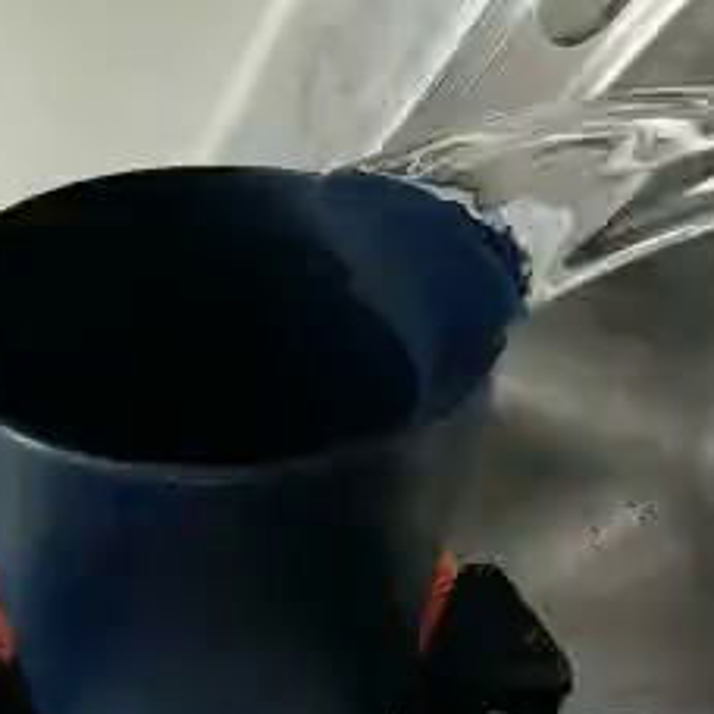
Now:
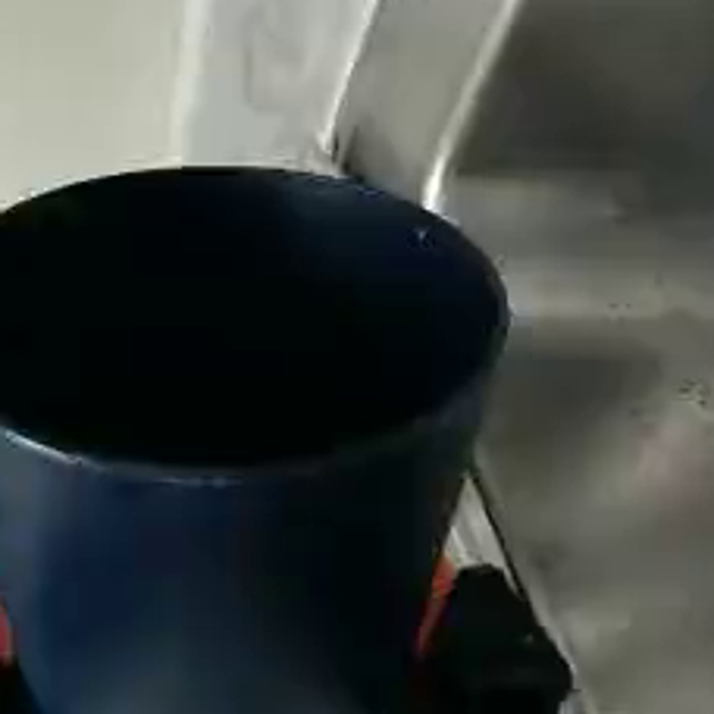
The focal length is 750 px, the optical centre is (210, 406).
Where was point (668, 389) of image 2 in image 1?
[616, 499]
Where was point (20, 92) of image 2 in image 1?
[76, 40]
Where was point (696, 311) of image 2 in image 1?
[654, 433]
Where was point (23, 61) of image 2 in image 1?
[89, 10]
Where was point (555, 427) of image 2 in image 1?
[511, 507]
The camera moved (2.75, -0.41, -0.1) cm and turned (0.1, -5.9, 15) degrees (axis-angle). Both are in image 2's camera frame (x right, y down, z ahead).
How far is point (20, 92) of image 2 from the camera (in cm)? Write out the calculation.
In image 1: (76, 40)
Lens distortion: small
With the camera's turn undone = (76, 40) rotated by (-0.1, 5.9, -15) degrees = (66, 85)
Parallax in x = 66 - 20 = 46 px
Pixels from centre = 66 - 210 = -144 px
Depth = (focal length * move right - pixels from centre * move ahead) / parallax = (750 * 2.75 - (-144) * (-0.1)) / 46 = (2062.5 - 14.4) / 46 = 2048.1 / 46 = 44.5 cm
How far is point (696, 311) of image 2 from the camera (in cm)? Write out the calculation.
In image 1: (654, 433)
Lens distortion: small
With the camera's turn undone = (654, 433) rotated by (-0.1, 5.9, -15) degrees = (756, 302)
Parallax in x = 756 - 696 = 60 px
Pixels from centre = 756 - 210 = 546 px
Depth = (focal length * move right - pixels from centre * move ahead) / parallax = (750 * 2.75 - 546 * (-0.1)) / 60 = (2062.5 - (-54.6)) / 60 = 2117.1 / 60 = 35.3 cm
